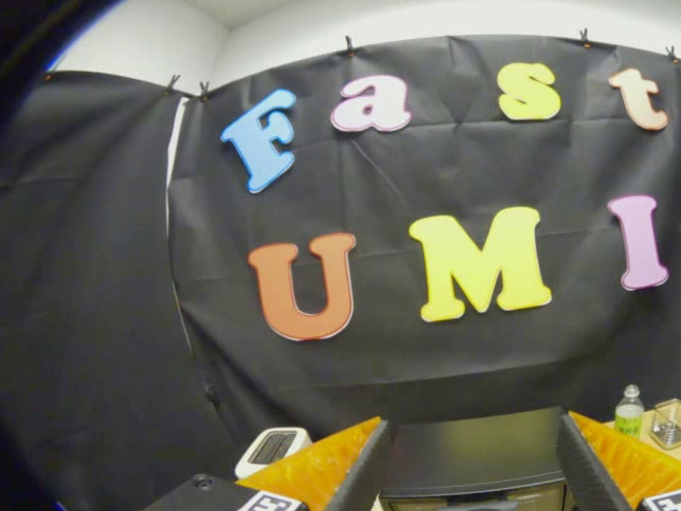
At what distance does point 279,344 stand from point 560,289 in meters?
0.785

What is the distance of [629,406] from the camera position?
0.403m

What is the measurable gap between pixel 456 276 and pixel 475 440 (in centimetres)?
49.9

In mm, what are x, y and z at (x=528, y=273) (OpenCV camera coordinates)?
(478, 46, 788)

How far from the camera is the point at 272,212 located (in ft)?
3.331

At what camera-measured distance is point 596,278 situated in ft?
2.366

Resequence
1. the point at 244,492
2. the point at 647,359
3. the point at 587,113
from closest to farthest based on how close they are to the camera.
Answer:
the point at 244,492, the point at 647,359, the point at 587,113

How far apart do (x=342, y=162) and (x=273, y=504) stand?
982 millimetres

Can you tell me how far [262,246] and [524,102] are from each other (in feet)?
3.000

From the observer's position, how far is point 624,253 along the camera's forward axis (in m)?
0.703

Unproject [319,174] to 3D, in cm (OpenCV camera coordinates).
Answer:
(-7.5, -26.7, 99.2)

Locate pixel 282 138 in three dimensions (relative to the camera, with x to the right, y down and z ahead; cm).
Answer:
(-21.4, -42.0, 104.5)

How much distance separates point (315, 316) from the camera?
92.0 cm

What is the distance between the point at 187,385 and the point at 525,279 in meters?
1.020

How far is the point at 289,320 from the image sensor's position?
93.6 centimetres

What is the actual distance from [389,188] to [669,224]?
2.775 ft

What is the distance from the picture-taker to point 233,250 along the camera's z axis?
102.5cm

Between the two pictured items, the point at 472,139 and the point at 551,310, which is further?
the point at 472,139

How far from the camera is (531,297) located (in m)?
0.772

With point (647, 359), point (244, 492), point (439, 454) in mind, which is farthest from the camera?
point (647, 359)

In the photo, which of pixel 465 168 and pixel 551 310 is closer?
pixel 551 310

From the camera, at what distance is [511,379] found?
74.2 cm
